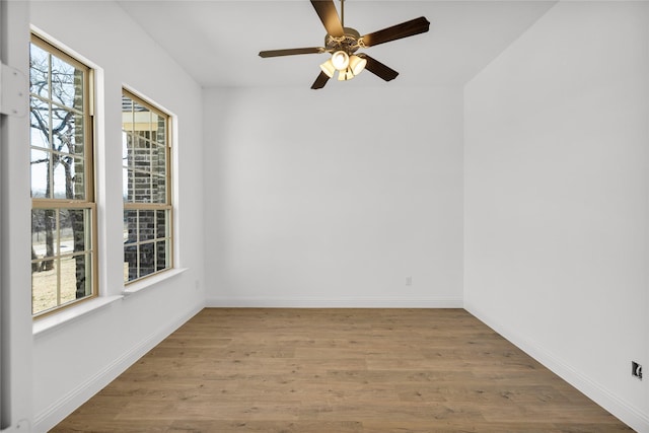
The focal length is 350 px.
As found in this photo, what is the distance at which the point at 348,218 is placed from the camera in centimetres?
461

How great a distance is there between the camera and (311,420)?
214 cm

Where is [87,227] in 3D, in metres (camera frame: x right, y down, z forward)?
(-1.72, 0.08, 2.55)

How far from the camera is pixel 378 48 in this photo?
11.4 ft

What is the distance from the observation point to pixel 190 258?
4.21 m

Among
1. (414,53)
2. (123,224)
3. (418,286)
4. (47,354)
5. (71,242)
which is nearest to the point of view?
(47,354)

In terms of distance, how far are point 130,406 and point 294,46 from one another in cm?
323

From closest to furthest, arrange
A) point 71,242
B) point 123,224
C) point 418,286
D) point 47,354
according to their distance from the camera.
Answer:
point 47,354 < point 71,242 < point 123,224 < point 418,286

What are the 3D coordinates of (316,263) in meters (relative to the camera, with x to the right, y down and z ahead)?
(-0.10, 0.61, 4.62)

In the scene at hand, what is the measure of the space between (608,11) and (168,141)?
391 centimetres

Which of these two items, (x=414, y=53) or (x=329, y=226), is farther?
(x=329, y=226)

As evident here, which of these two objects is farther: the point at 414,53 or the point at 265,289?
the point at 265,289

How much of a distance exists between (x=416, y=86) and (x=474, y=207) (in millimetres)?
1716

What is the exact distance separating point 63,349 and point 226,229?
8.44 feet

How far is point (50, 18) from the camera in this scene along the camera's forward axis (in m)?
2.09

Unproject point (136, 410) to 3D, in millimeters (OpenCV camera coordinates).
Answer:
(-1207, 1243, 2256)

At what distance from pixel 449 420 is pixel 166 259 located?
3.10 m

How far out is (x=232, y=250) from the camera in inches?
182

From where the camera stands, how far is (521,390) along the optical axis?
2.48 metres

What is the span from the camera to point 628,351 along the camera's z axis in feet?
7.02

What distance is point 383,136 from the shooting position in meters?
4.59

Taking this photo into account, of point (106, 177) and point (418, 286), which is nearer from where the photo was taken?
point (106, 177)

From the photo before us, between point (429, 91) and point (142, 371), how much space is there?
438cm
